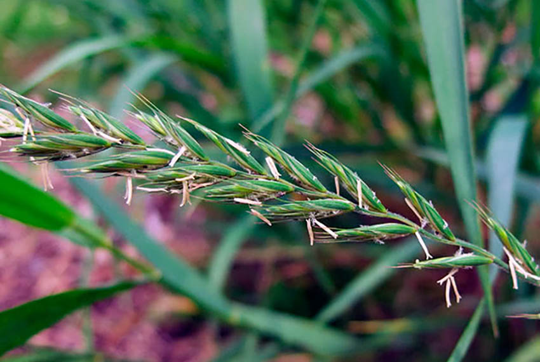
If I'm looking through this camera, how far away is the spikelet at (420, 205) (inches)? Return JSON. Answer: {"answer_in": 4.4}
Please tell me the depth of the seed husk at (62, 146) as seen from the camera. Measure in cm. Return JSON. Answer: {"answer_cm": 10.6}
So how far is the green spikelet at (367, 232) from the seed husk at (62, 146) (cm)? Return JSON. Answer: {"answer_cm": 4.4}
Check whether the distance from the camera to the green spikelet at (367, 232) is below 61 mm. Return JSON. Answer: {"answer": false}
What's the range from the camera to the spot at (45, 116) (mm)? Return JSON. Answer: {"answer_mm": 108}
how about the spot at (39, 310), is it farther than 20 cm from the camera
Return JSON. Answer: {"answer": false}
